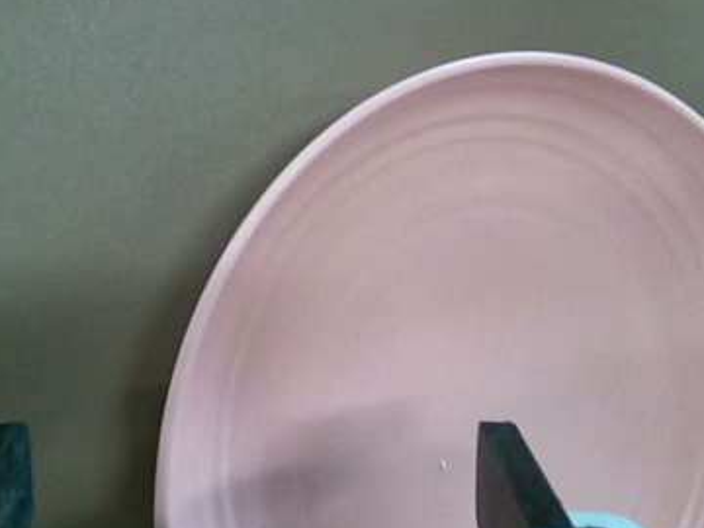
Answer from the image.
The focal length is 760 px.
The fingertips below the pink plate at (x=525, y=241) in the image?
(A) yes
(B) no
(A) yes
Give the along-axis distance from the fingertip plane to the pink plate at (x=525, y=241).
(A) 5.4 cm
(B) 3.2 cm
(A) 5.4 cm
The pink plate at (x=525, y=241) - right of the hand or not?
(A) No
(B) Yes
(B) Yes
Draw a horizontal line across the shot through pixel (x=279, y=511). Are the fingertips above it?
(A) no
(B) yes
(B) yes
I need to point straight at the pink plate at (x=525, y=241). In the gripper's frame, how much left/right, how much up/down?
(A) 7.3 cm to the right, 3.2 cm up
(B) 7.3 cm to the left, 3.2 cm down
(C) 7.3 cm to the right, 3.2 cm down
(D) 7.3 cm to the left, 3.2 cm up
(A) 7.3 cm to the right, 3.2 cm up
